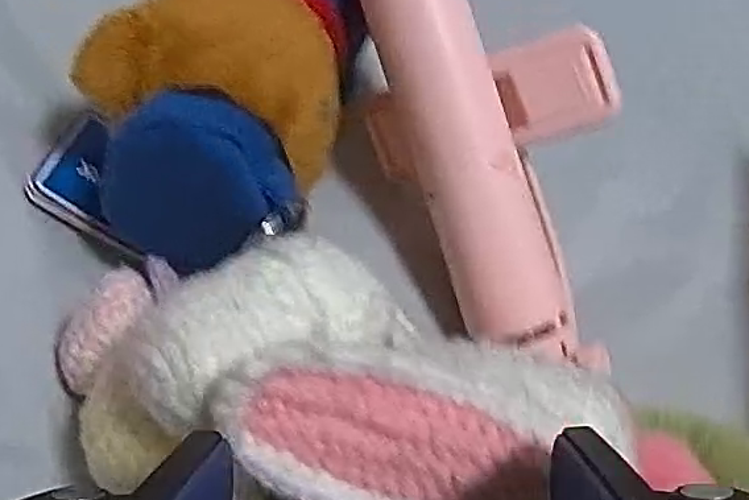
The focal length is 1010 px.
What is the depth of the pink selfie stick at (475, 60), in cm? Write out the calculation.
Physical span ~ 5.7 cm
Edges: (387, 81), (595, 34)
Apparent span = sqrt((595 - 387)**2 + (81 - 34)**2) = 213 px
Distance = focal length * physical span / apparent span = 1010 * 5.7 / 213 = 27.0 cm
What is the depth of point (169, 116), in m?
0.21
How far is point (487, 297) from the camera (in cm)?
25.7
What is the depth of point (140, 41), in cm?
22.2
